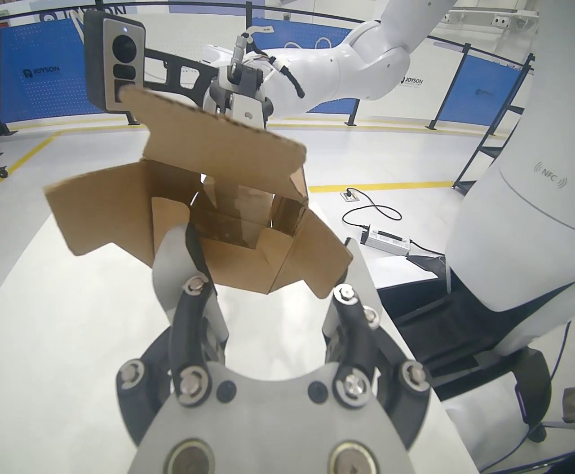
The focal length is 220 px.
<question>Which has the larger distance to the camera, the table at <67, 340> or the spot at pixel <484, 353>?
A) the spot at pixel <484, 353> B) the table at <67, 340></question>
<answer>A) the spot at pixel <484, 353></answer>
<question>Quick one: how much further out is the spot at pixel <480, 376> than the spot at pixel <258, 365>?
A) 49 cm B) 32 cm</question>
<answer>B) 32 cm</answer>
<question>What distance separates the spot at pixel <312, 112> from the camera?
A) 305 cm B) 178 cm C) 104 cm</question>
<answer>A) 305 cm</answer>
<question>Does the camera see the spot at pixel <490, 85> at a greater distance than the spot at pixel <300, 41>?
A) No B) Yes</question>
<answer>B) Yes</answer>
